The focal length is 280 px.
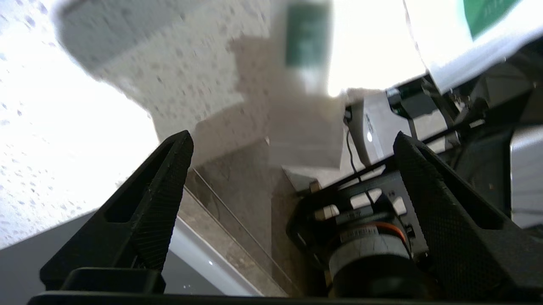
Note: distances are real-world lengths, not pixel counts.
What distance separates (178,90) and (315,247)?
0.249 meters

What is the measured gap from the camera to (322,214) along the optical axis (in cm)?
30.0

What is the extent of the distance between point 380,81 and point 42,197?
8.84 inches

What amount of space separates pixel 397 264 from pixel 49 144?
10.87 inches

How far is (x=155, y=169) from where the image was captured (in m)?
0.095

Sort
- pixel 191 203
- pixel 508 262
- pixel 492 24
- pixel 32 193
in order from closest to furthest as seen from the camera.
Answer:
pixel 508 262, pixel 492 24, pixel 32 193, pixel 191 203

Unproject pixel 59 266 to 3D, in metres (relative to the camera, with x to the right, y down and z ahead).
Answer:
(-0.049, 0.025, 0.063)

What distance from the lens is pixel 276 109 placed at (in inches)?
5.87

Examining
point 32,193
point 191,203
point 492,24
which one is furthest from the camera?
point 191,203

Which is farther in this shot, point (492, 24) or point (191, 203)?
point (191, 203)

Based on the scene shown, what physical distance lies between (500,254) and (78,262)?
97mm

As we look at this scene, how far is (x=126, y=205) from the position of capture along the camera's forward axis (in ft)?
0.268

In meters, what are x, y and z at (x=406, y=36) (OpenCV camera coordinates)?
(0.062, -0.055, 0.127)

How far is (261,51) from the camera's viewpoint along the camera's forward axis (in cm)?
13.0

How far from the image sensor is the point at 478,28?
0.114 metres

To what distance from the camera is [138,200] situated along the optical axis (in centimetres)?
8.6

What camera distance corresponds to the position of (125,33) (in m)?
0.125

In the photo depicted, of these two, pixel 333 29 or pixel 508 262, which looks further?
pixel 333 29

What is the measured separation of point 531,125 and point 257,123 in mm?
247

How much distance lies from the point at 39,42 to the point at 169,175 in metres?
0.100

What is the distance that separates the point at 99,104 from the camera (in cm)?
14.7

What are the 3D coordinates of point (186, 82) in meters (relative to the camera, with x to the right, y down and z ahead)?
(-0.044, -0.037, 0.140)

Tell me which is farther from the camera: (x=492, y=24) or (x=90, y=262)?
(x=492, y=24)
